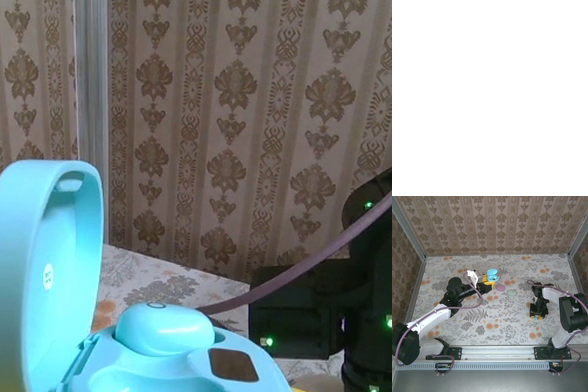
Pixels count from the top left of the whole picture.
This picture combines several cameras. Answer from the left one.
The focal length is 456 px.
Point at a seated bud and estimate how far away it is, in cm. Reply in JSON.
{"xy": [162, 327], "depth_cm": 9.0}
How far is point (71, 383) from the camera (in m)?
0.071
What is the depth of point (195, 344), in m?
0.091
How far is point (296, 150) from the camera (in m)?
0.684
